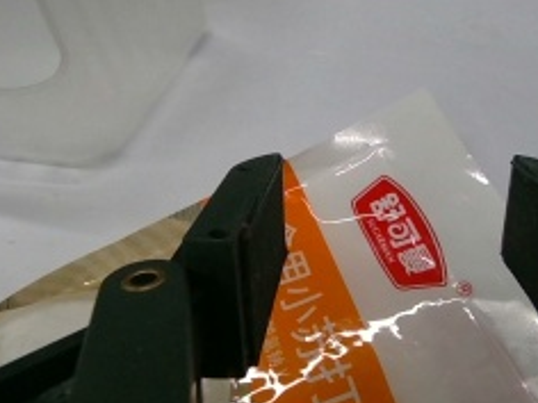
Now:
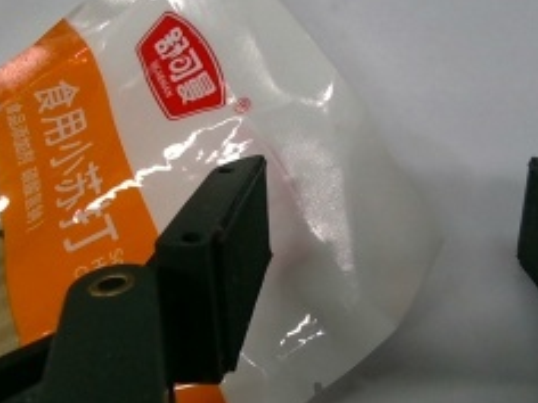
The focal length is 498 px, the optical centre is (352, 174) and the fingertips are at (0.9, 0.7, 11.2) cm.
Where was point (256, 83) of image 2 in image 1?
[474, 268]
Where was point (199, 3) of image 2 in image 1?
[415, 175]
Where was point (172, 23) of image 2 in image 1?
[388, 188]
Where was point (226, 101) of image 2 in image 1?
[448, 281]
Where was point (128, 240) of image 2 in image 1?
out of view
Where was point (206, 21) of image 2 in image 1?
[422, 194]
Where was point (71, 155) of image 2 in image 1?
[302, 302]
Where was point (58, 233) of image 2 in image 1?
[304, 387]
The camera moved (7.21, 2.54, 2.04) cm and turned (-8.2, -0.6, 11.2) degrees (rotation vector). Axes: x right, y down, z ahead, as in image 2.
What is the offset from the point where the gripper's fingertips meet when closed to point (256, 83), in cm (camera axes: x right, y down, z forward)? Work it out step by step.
Match in image 1: (474, 268)
Lens distortion: small
With the camera's turn undone = (474, 268) rotated by (8.2, 0.6, -11.2) degrees = (487, 171)
Shift in x = 487 − 256 = 231 px
Pixels from centre = 487 − 352 = 135 px
Depth = (focal length × move right − pixels from centre × move ahead) ÷ shift = (498 × 7.21 − 135 × 2.04) ÷ 231 = (3590.58 − 275.4) ÷ 231 = 3315.18 ÷ 231 = 14.4 cm
Right of the camera = (x − centre x) × depth ÷ focal length = (256 − 352) × 14.4 ÷ 498 = -2.8 cm
Down from the camera = (y − centre y) × depth ÷ focal length = (83 − 174) × 14.4 ÷ 498 = -2.6 cm
From the fingertips = (right, down, depth) − fingertips = (-2.8, -2.6, 14.4) − (0.9, 0.7, 11.2) = (-3.7, -3.3, 3.2) cm
Between the fingers? no
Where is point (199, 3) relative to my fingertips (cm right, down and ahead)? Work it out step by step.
Match in image 1: (415, 175)
Lens distortion: small
With the camera's turn undone = (415, 175) rotated by (8.2, 0.6, -11.2) degrees = (413, 91)
Shift in x = 413 − 199 = 214 px
Pixels from centre = 413 − 352 = 61 px
Depth = (focal length × move right − pixels from centre × move ahead) ÷ shift = (498 × 7.21 − 61 × 2.04) ÷ 214 = (3590.58 − 124.44) ÷ 214 = 3466.14 ÷ 214 = 16.2 cm
Right of the camera = (x − centre x) × depth ÷ focal length = (199 − 352) × 16.2 ÷ 498 = -5.0 cm
Down from the camera = (y − centre y) × depth ÷ focal length = (3 − 174) × 16.2 ÷ 498 = -5.6 cm
From the fingertips = (right, down, depth) − fingertips = (-5.0, -5.6, 16.2) − (0.9, 0.7, 11.2) = (-5.9, -6.3, 5.0) cm
Between the fingers? no
